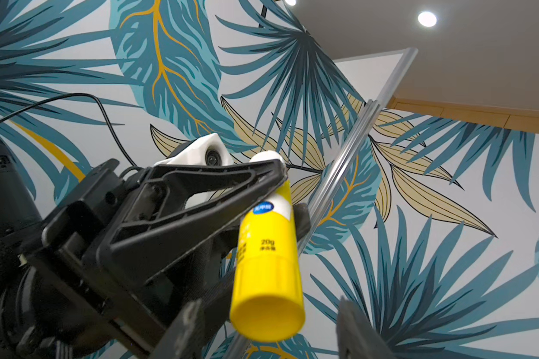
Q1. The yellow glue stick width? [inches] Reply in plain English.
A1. The yellow glue stick is roughly 0.9 inches across.

